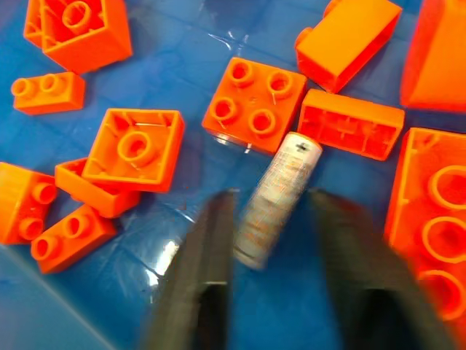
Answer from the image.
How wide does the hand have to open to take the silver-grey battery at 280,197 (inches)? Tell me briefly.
To grasp the silver-grey battery at 280,197, the gripper must open about 0.6 inches.
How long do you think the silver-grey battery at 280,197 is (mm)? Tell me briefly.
At its longest, the silver-grey battery at 280,197 measures roughly 49 millimeters.
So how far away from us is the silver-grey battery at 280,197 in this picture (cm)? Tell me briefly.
The silver-grey battery at 280,197 sits 9.9 centimeters from the camera.
